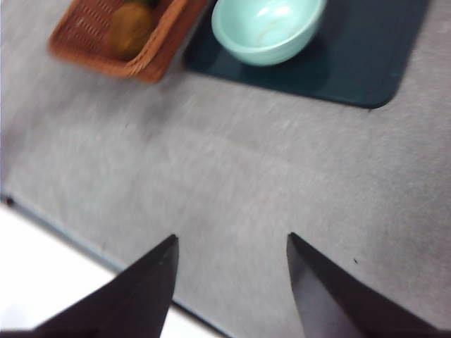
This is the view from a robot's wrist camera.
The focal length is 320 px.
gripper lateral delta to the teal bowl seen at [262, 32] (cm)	right: 3.9
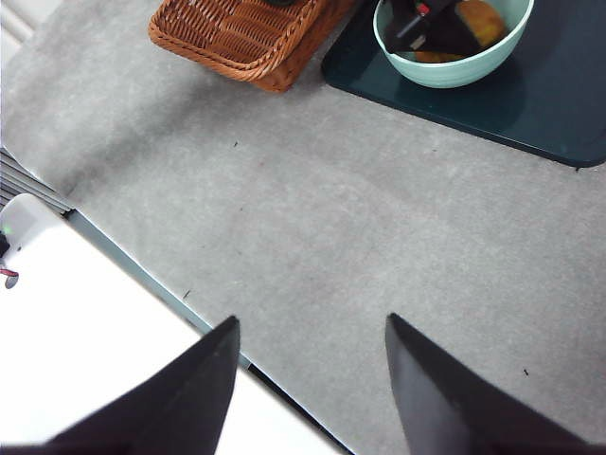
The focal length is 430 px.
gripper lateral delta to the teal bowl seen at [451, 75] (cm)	right: 10.7
